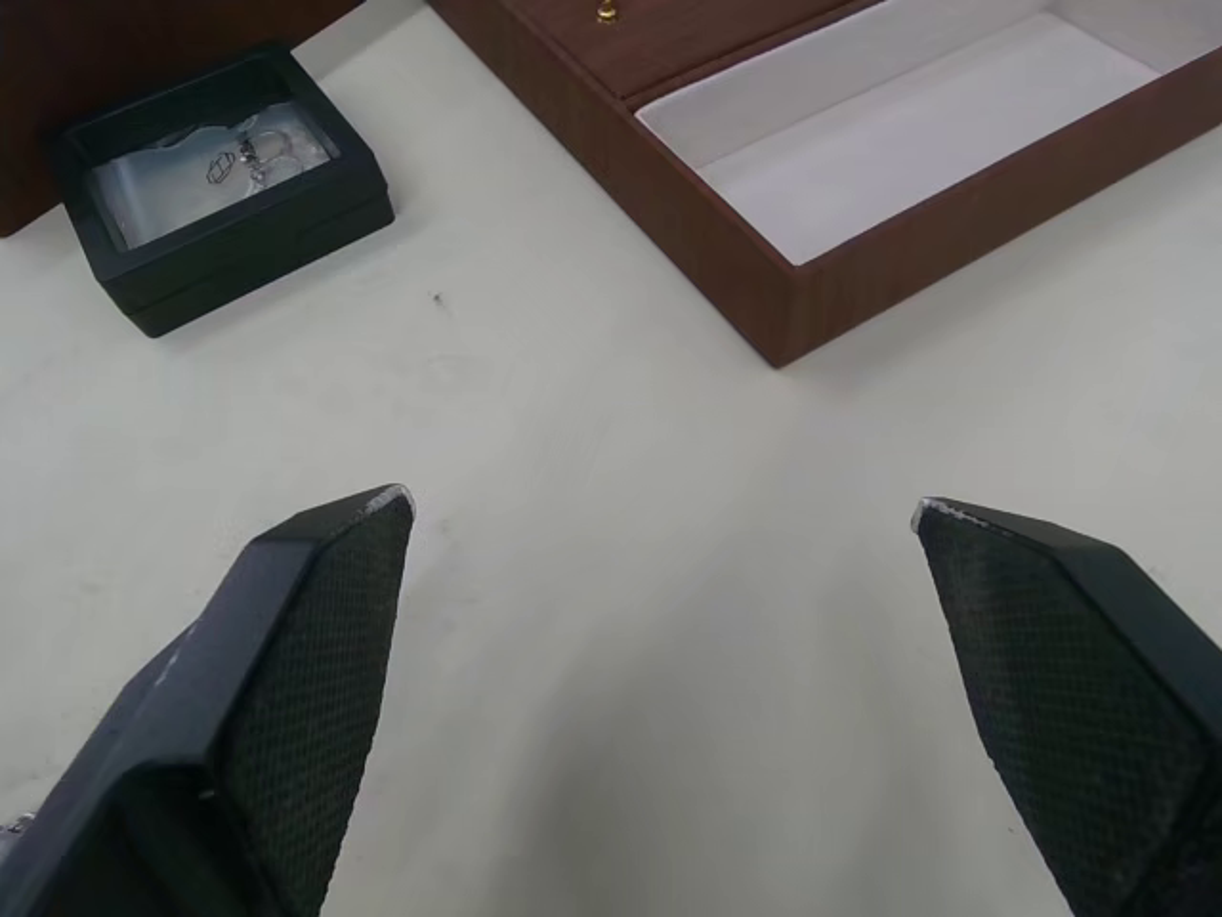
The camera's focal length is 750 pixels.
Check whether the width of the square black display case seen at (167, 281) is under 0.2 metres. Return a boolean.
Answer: true
